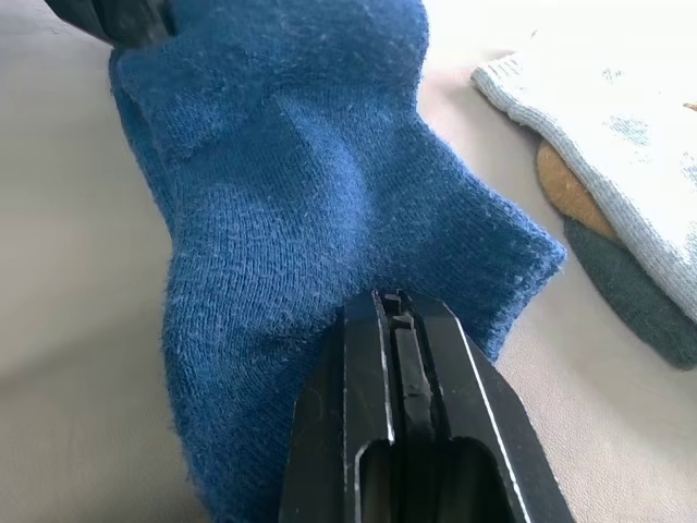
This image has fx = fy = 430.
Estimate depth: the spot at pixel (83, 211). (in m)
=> 0.112 meters from the camera.
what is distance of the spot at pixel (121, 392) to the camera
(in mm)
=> About 86 millimeters.
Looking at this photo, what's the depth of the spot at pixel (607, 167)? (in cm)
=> Depth: 13.7 centimeters.
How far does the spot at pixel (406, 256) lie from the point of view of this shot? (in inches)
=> Roughly 4.0 inches from the viewpoint.
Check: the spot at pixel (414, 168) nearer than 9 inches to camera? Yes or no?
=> yes
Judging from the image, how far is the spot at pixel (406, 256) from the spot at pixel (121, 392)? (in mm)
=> roughly 68 millimeters
